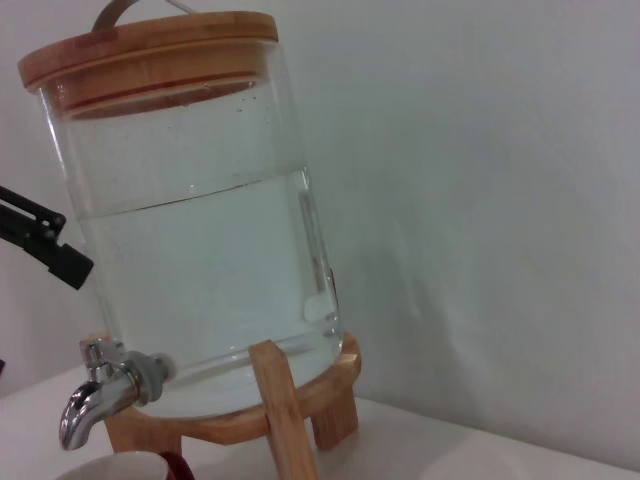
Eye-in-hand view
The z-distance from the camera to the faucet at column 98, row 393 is 344 mm.
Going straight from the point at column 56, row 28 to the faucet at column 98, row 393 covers 631 mm.
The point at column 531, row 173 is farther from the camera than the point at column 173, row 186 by 57 mm.
